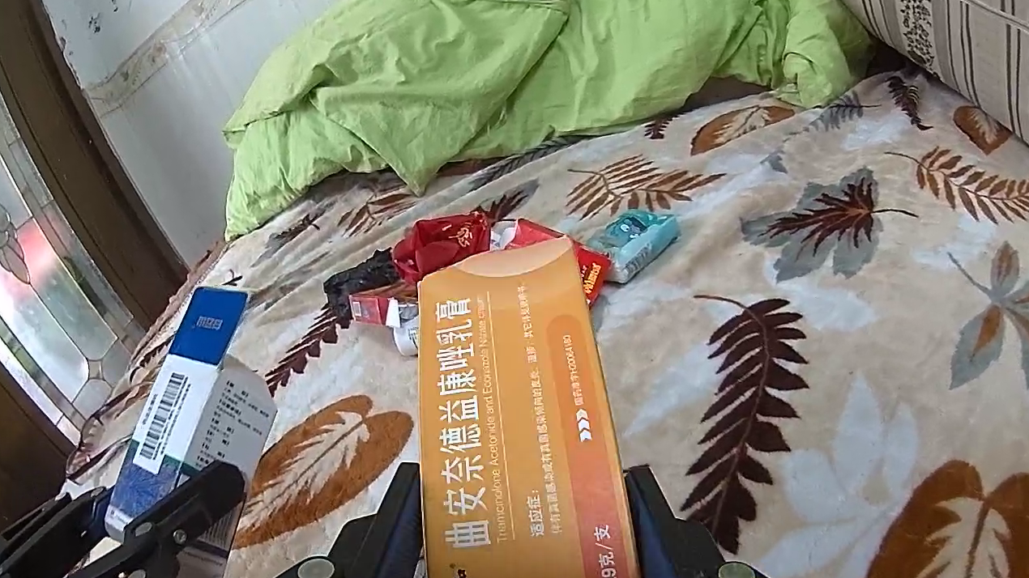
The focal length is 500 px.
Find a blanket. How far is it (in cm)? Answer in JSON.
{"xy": [519, 32], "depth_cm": 59.5}
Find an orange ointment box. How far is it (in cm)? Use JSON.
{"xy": [528, 537], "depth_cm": 9.8}
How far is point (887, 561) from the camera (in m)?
0.151
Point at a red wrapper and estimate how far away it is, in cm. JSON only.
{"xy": [433, 244], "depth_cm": 36.6}
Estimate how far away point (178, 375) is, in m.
0.162
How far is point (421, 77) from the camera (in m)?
0.596
